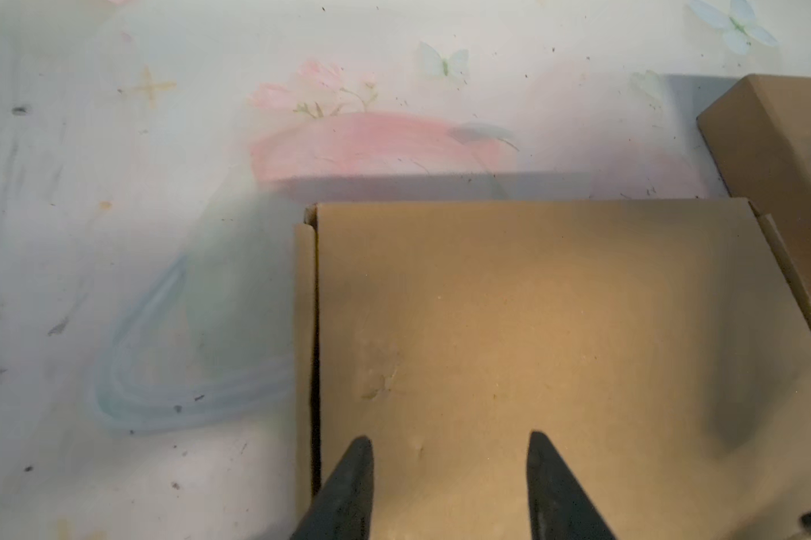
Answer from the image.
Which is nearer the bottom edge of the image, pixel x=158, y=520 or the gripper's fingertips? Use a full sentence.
Pixel x=158, y=520 is nearer the bottom of the image than the gripper's fingertips.

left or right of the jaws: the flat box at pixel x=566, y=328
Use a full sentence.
The flat box at pixel x=566, y=328 lies to the gripper's right.

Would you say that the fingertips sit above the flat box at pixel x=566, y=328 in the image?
No.

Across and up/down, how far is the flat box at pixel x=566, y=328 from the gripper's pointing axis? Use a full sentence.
The in-plane displacement from the gripper axis to the flat box at pixel x=566, y=328 amounts to 0.059 m right and 0.034 m down.

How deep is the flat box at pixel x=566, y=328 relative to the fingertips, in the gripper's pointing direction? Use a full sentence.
Moving straight along its axis, the tool tip reaches the level of the flat box at pixel x=566, y=328 after 0.081 m.

